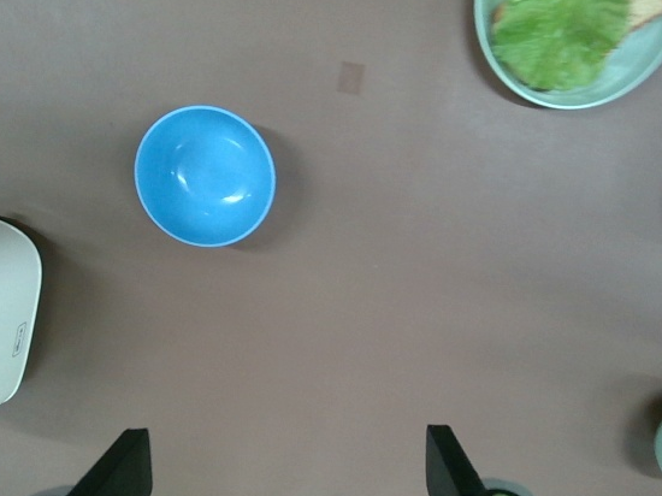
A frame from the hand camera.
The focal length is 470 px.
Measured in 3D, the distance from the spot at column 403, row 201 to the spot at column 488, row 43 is 17.2 cm.
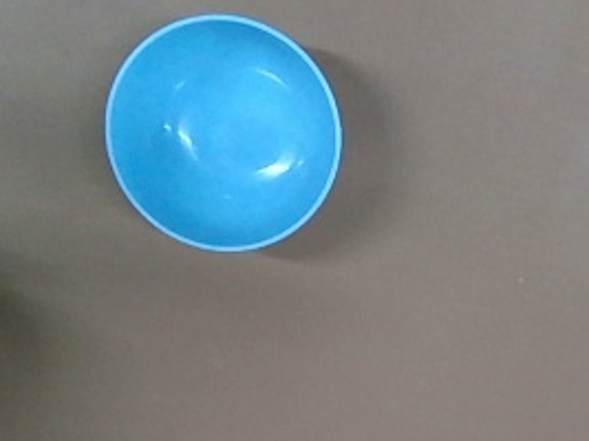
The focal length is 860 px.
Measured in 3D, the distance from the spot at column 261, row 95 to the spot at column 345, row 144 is 6.0 cm.
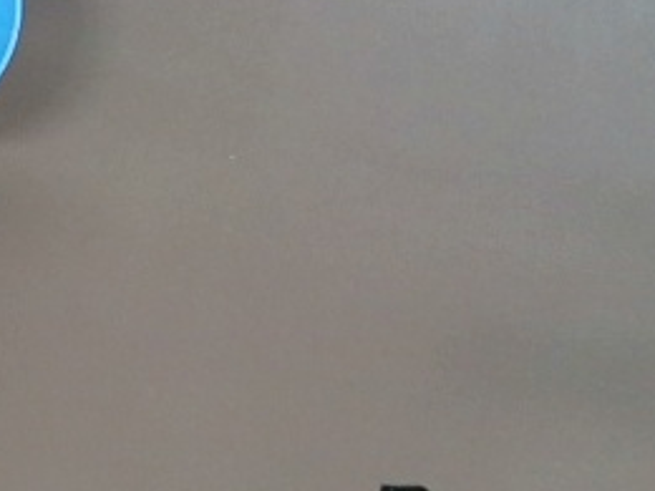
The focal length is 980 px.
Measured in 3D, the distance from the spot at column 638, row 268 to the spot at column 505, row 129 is 12.0 cm.
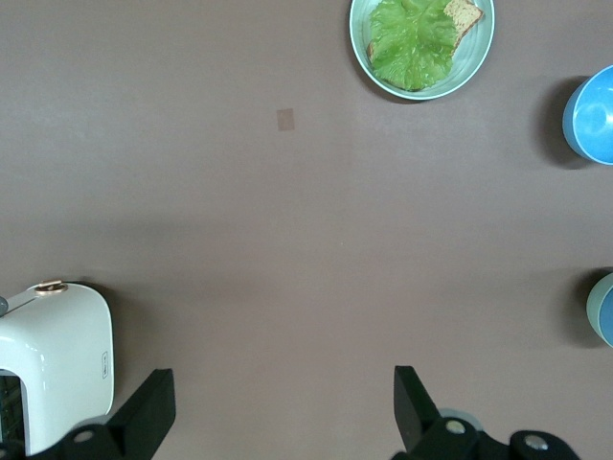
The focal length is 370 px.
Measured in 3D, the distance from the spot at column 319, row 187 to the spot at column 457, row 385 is 40.6 cm.
